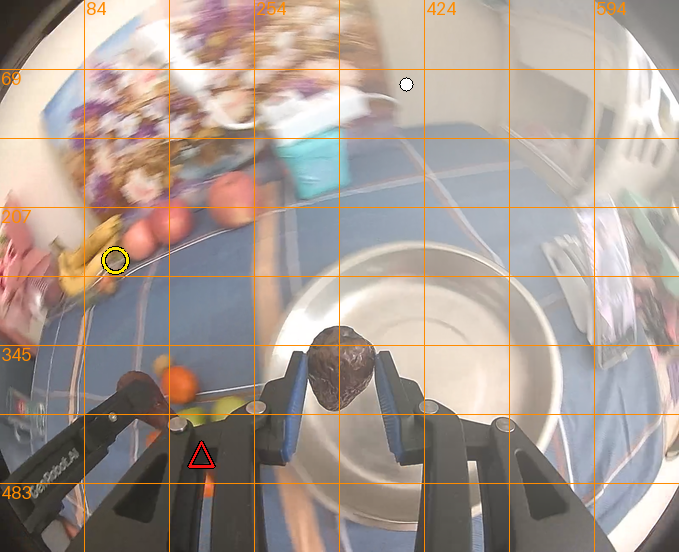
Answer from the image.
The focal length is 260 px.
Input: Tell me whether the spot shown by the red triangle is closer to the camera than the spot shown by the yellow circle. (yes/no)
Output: yes
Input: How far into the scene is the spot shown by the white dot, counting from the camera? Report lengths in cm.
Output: 33.0
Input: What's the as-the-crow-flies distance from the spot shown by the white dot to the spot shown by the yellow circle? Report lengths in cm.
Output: 58.5
